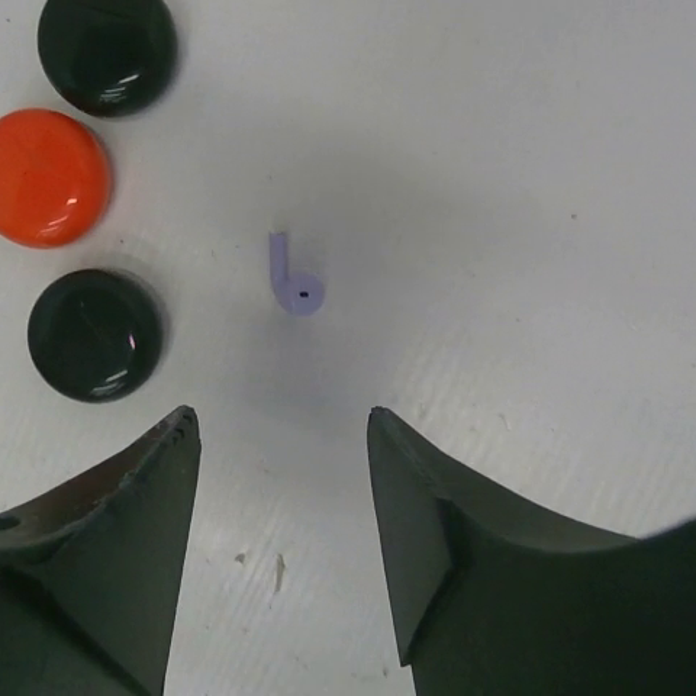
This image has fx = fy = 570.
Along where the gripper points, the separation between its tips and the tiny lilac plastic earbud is 6.9 cm.
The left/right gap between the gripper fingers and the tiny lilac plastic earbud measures 0.4 cm right.
